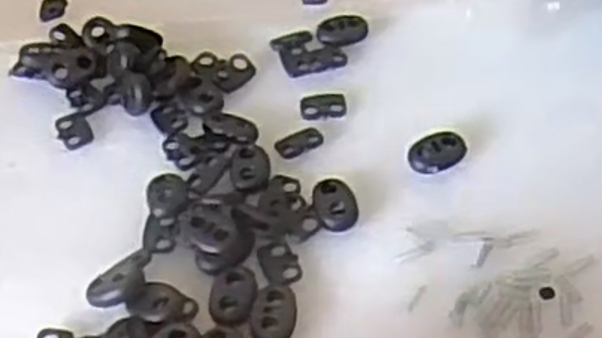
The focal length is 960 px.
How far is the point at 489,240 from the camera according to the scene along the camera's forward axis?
32.5 centimetres

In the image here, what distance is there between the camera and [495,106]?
1.197 ft

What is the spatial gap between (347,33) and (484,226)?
112 millimetres

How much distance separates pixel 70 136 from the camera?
14.75 inches

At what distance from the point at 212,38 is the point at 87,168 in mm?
80

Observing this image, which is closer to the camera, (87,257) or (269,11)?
(87,257)

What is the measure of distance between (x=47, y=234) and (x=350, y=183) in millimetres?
110

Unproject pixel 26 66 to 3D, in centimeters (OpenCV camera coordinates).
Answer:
(-11.3, -4.2, 39.5)

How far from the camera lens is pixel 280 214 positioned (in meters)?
0.337

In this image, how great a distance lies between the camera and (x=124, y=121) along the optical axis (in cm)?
37.8

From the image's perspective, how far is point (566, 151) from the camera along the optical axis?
0.350 metres

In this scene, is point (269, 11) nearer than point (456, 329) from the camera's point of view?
No

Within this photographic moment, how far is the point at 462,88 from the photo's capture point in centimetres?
37.2

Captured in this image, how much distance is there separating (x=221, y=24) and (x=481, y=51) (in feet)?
0.363

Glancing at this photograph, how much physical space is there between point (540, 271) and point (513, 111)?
73 mm

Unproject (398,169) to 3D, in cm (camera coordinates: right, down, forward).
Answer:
(3.5, 0.0, 35.0)

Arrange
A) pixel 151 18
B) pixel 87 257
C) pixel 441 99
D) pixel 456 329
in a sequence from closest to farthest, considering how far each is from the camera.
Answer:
pixel 456 329
pixel 87 257
pixel 441 99
pixel 151 18

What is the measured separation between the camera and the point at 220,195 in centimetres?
34.4

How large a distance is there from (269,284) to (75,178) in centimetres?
9.3

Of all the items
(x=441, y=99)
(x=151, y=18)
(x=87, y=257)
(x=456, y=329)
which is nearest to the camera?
(x=456, y=329)

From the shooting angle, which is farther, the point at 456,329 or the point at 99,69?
the point at 99,69

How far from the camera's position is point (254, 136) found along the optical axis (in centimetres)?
36.4

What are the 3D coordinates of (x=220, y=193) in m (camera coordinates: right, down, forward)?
(-0.029, 0.009, 0.344)
